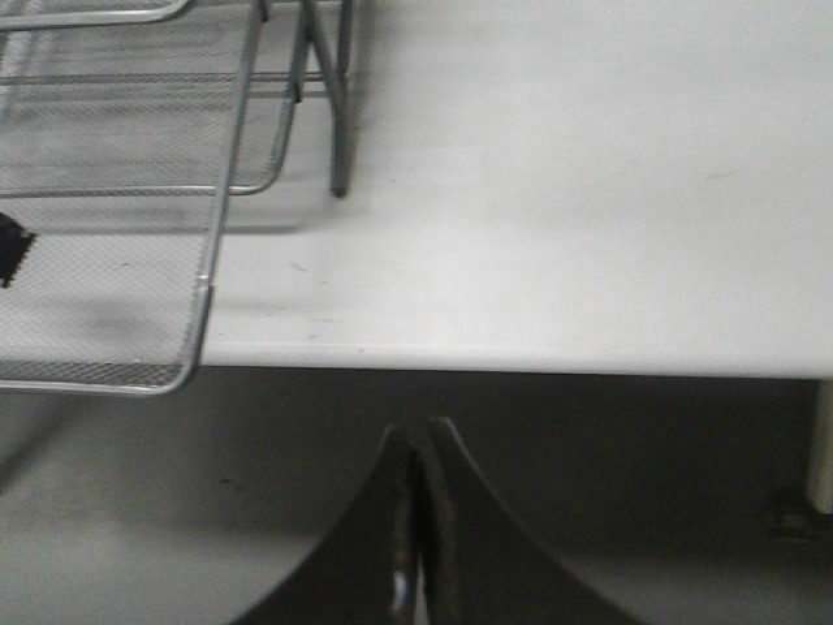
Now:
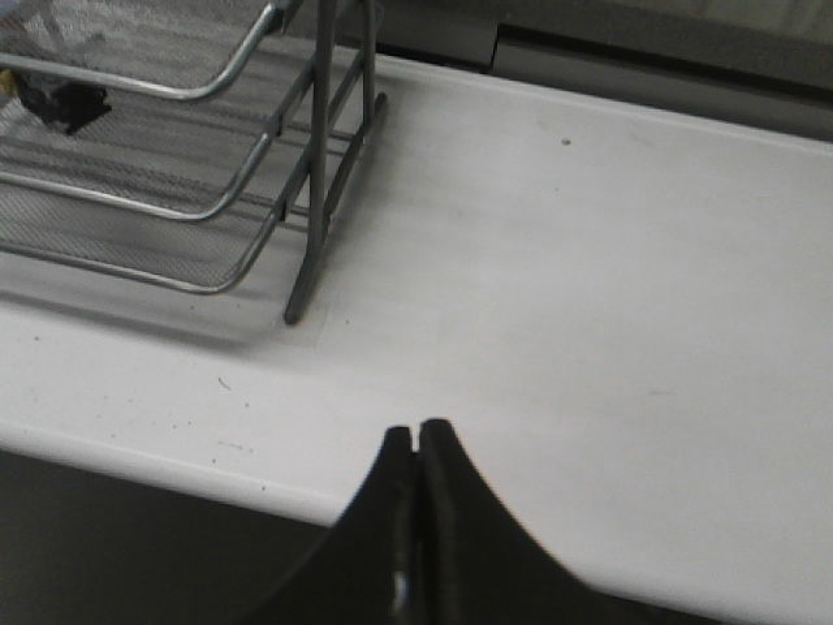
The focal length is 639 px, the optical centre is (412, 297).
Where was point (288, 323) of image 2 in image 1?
[338, 196]
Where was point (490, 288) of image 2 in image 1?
[523, 105]
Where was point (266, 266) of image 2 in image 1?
[300, 144]
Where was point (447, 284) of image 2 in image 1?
[479, 114]
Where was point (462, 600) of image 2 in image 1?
on the gripper
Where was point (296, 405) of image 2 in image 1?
[367, 271]
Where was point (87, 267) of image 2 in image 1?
[143, 195]
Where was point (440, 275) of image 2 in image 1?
[470, 106]
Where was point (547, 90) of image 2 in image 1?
out of view
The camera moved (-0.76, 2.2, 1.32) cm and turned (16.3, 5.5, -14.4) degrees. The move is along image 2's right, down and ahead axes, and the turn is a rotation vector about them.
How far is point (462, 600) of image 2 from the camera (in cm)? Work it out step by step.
Match in image 1: it moves with the camera, so can't triangulate
Depth: about 6.2 cm
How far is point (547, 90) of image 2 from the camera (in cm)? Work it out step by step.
Match in image 1: out of view, so can't triangulate
Depth: about 64.9 cm
